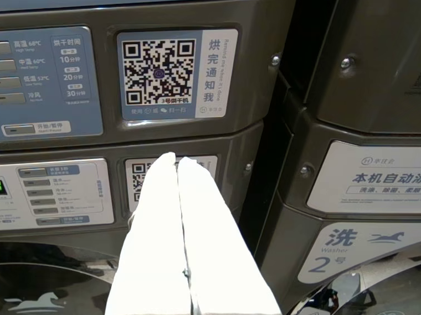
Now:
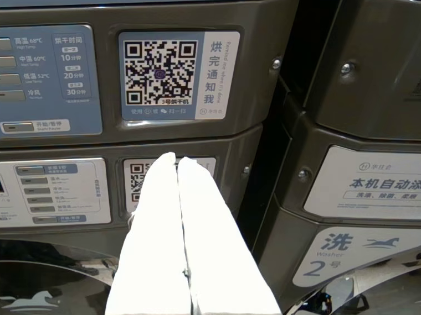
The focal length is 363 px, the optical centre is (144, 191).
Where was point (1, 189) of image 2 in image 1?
[4, 191]
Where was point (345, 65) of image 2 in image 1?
[345, 60]
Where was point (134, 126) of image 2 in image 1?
[135, 126]
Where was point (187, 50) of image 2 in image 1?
[185, 48]
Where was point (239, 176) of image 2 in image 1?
[240, 174]
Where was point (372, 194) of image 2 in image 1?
[375, 189]
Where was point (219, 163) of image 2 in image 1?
[220, 161]
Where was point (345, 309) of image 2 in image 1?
[352, 305]
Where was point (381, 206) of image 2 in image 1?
[385, 201]
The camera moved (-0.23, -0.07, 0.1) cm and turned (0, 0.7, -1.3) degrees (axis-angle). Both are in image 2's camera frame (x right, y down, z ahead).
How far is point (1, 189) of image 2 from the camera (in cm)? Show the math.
In image 1: (4, 191)
Lens distortion: small
Corrected for the turn = (4, 191) rotated by (0, -0.7, 1.3) degrees = (-1, 188)
Disparity in x = -1 - 1 = -2 px, too small to triangulate
Depth ≈ 39.3 cm
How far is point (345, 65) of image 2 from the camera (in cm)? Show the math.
In image 1: (345, 60)
Lens distortion: small
Corrected for the turn = (345, 60) rotated by (0, -0.7, 1.3) degrees = (342, 65)
Disparity in x = 342 - 345 = -3 px, too small to triangulate
Depth ≈ 33.3 cm
